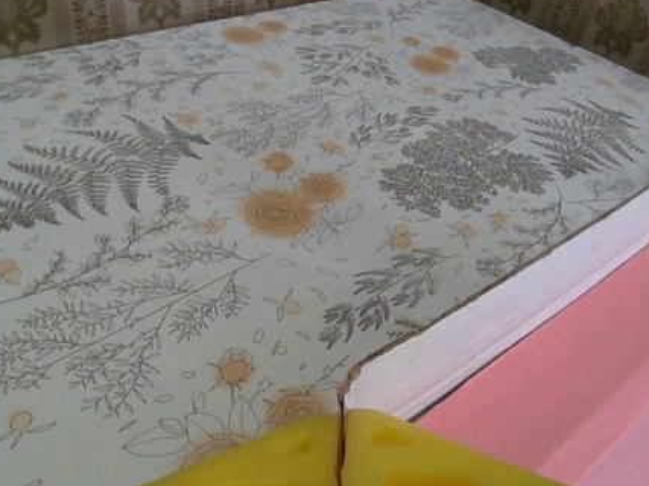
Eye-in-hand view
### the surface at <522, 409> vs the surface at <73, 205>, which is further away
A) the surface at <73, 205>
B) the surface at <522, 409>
A)

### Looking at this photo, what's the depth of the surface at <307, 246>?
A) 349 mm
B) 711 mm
A)

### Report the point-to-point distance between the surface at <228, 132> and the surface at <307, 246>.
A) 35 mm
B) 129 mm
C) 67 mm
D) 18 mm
B)

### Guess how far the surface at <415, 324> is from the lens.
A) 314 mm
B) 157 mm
A)

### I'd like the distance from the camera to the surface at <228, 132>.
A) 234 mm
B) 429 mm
B)

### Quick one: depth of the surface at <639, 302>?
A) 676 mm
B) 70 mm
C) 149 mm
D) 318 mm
C)

